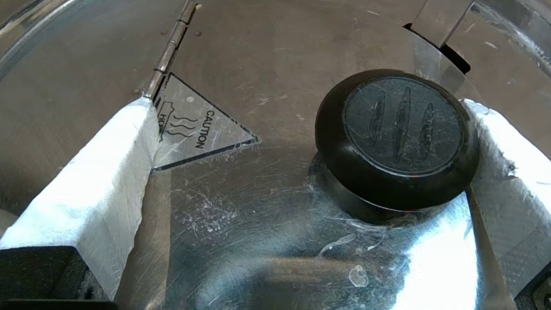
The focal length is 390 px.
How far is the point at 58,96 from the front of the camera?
135 millimetres

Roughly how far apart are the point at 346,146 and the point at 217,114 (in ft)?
0.169

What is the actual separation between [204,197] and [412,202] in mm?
60

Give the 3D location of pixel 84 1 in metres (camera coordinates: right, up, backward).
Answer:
(-0.079, 0.063, -0.156)

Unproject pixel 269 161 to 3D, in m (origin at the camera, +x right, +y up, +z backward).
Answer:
(-0.002, -0.002, -0.127)

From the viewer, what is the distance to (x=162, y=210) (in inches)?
4.63

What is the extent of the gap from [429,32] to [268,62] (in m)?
0.064

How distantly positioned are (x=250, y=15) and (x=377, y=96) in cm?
7.7

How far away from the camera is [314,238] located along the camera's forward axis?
11.4 centimetres

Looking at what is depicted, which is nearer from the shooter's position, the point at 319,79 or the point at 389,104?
the point at 389,104

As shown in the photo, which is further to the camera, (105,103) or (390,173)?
(105,103)

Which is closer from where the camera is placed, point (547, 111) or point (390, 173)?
point (390, 173)

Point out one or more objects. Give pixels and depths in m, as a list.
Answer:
- caution triangle [201, 130]: 0.131 m
- black knob [399, 136]: 0.104 m
- lid [277, 54]: 0.150 m

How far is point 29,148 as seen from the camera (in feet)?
0.409

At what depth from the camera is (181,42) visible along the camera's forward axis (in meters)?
0.151

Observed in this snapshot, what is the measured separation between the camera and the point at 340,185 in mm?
115

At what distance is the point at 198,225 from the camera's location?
11.6cm

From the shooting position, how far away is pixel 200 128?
0.432 feet
